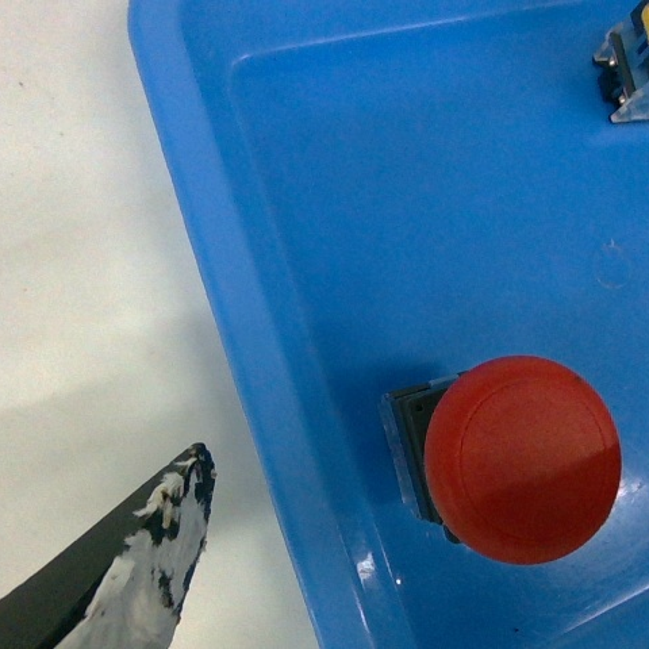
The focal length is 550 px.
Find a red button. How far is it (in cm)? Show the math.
Pixel: (522, 457)
Edge pixels: (522, 356), (522, 564)
Size in the image = 564 - 356 = 208 px
True size ≈ 3.8 cm
Distance = focal length × true size / size in the image = 550 × 3.8 / 208 = 10.0 cm
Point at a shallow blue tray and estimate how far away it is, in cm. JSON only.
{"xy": [192, 204], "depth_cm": 14.1}
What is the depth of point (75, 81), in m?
0.169
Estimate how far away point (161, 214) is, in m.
0.168
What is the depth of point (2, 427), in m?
0.150
